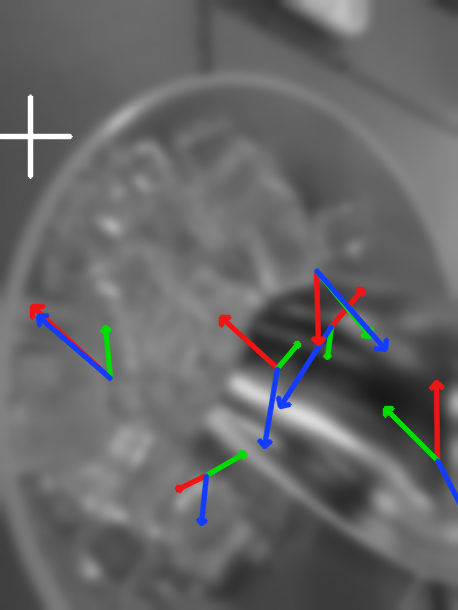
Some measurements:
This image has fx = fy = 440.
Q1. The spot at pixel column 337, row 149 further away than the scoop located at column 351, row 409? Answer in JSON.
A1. {"result": true}

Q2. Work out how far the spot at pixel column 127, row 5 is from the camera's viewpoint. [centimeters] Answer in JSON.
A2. {"result_cm": 23.5}

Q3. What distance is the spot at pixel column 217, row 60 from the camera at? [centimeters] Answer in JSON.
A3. {"result_cm": 26.8}

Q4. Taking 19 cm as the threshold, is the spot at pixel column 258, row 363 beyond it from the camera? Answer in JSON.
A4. {"result": false}

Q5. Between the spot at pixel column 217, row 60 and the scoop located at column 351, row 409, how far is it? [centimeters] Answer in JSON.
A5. {"result_cm": 22.7}

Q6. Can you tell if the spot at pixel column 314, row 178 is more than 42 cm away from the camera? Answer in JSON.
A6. {"result": false}

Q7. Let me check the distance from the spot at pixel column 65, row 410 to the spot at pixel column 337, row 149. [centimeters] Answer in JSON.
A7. {"result_cm": 15.0}

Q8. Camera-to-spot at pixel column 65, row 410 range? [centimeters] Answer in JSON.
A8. {"result_cm": 11.1}

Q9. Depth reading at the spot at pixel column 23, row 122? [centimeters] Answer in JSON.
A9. {"result_cm": 19.7}

